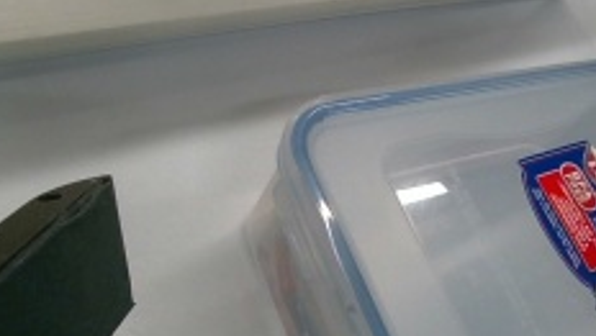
**Question:** What's the distance from my viewpoint to the box at column 476, row 285?
**Answer:** Around 6.1 inches.

**Question:** What's the distance from my viewpoint to the spot at column 175, row 103?
**Answer:** Around 9.2 inches.

**Question:** What's the distance from my viewpoint to the spot at column 422, row 283?
**Answer:** Around 5.9 inches.

**Question:** What's the distance from my viewpoint to the spot at column 535, row 288?
**Answer:** Around 6.4 inches.

